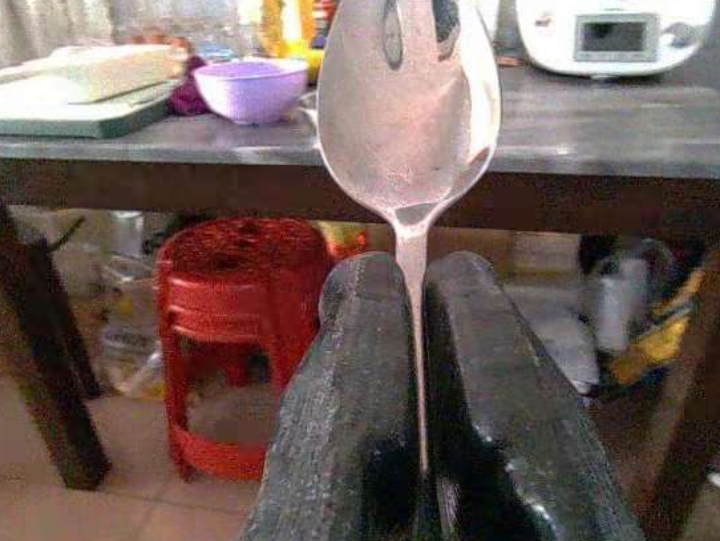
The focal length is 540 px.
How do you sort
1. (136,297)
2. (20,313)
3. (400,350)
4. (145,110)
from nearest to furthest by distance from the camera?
1. (400,350)
2. (145,110)
3. (20,313)
4. (136,297)

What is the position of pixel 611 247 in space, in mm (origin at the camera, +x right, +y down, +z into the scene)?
(521, -48, 1101)

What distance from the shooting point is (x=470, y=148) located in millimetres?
118

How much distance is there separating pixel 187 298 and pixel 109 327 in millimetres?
414

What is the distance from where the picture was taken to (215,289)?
32.53 inches

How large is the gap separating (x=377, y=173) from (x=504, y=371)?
0.222 feet

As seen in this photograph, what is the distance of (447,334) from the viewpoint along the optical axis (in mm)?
71

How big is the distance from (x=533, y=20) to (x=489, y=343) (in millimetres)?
902

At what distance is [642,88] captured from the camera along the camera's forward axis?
778mm

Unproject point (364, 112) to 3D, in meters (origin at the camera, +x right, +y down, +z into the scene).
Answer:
(0.001, -0.036, 0.123)

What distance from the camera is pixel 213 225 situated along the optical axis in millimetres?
981

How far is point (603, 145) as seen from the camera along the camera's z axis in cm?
53.9

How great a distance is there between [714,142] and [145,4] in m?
1.099

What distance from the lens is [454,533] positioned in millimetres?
67

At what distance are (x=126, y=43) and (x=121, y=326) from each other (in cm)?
61.1

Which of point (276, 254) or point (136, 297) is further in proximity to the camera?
point (136, 297)

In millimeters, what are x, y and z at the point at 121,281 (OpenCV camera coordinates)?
(-477, 20, 1074)

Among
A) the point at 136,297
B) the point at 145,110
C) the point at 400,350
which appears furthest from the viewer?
the point at 136,297

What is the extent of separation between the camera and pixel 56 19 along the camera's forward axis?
116.4 centimetres

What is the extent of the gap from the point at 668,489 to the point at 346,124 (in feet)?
2.683

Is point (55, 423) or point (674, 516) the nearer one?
point (674, 516)

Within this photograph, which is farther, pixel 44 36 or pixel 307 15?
pixel 44 36

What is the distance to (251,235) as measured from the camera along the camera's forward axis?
94.1cm
